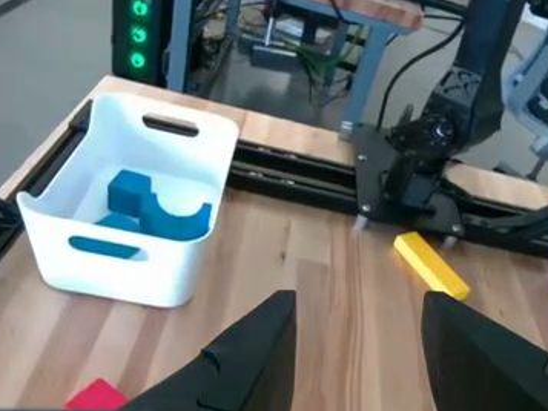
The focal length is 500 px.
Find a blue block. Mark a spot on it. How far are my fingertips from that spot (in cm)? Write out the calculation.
Where the fingertips would meet: pixel (369, 317), depth ≈ 11.0 cm
Blue block: pixel (177, 227), depth ≈ 44.6 cm
Ahead = object depth - fingertip depth = 44.6 - 11.0 = 33.6 cm
Right of the fingertips ≈ -14.1 cm
Down from the fingertips ≈ -2.1 cm
Total distance = √(ahead² + right² + down²) = √(33.6² + (-14.1)² + (-2.1)²) = 36.5 cm
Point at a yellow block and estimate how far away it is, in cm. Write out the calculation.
Location: (422, 258)
Edge pixels: (400, 235), (461, 299)
Span in the image = √((461 - 400)² + (299 - 235)²) = 88 px
Actual span ≈ 9.5 cm
Depth = focal length × actual span / span in the image = 500 × 9.5 / 88 = 54.0 cm
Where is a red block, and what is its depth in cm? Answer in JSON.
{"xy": [99, 399], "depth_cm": 32.2}
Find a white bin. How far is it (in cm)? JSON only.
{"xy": [132, 141], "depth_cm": 50.6}
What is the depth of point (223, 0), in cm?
236.6
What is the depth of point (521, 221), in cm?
58.2
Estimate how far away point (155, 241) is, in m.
0.35
